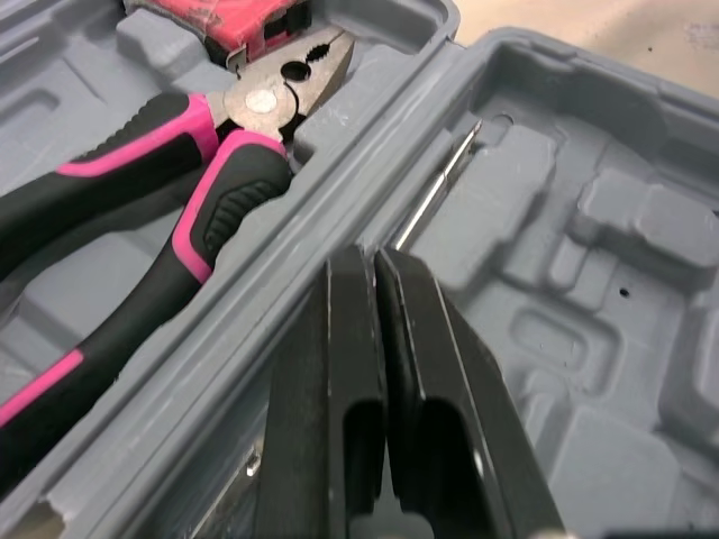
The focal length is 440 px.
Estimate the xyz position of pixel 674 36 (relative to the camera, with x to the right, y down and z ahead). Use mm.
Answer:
(136, -100, 185)

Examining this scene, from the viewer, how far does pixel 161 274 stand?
0.319 ft

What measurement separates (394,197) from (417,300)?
0.05 m

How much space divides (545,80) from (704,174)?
58mm

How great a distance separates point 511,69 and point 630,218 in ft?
0.22

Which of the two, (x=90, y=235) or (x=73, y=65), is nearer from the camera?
(x=90, y=235)

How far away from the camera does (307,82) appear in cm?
13.7

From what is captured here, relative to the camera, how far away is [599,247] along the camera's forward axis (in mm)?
118

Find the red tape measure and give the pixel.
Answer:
(226, 15)

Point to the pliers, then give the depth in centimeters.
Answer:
(238, 193), 11.0 centimeters

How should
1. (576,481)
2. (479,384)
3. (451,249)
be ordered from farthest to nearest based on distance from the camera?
1. (451,249)
2. (576,481)
3. (479,384)

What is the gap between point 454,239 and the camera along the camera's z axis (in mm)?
112

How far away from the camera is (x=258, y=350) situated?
0.297ft

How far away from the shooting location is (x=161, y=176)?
0.12 m

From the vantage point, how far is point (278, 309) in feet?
0.31

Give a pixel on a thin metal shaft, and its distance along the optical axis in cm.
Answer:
[437,185], 12.2 cm

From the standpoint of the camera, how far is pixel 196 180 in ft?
0.41

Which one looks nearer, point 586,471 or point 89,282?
point 586,471

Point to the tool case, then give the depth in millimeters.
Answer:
[584,338], 109 millimeters

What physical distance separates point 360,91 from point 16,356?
0.385 ft

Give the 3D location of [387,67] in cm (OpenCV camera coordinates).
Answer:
(0.9, -6.6, 14.3)
